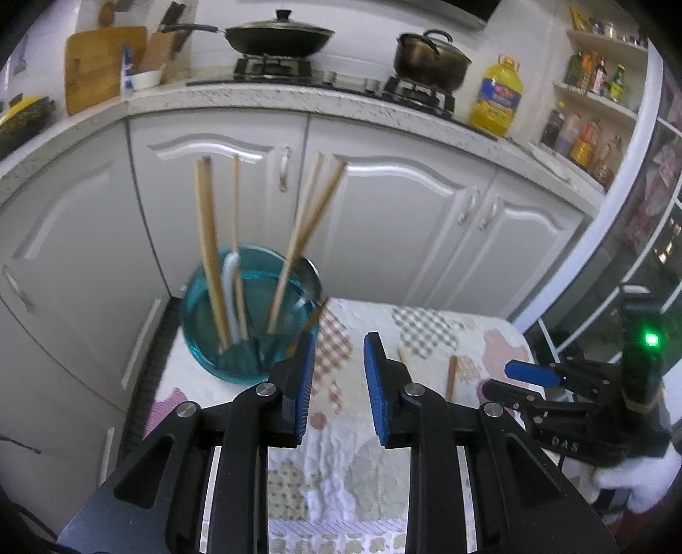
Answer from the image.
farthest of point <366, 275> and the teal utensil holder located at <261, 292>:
point <366, 275>
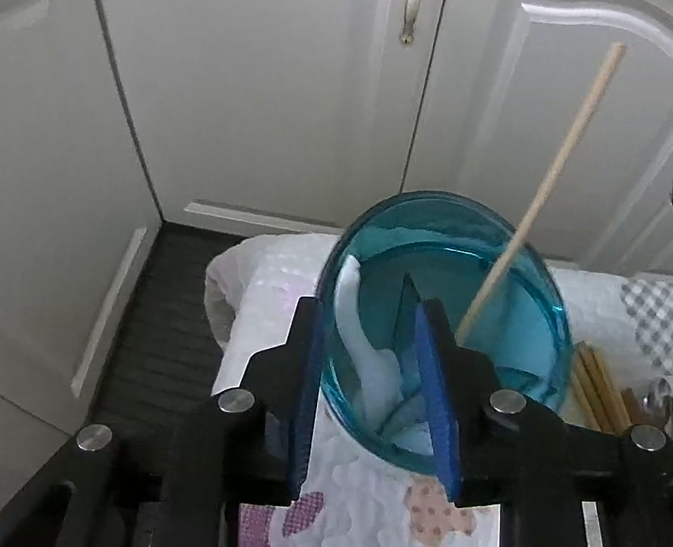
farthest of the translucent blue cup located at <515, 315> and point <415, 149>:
point <415, 149>
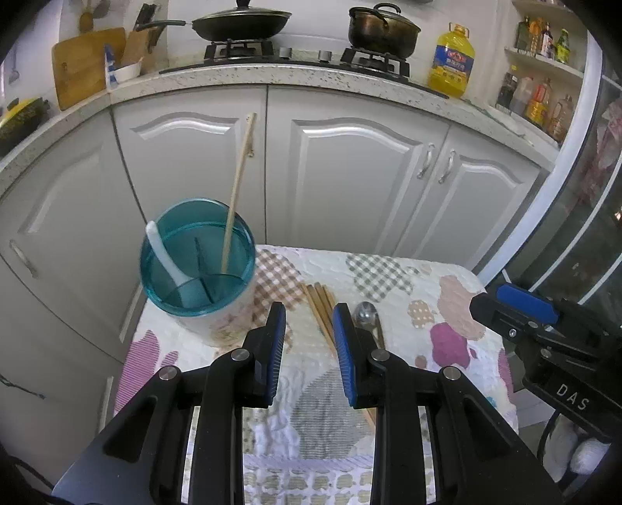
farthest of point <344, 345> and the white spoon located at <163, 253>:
white spoon located at <163, 253>
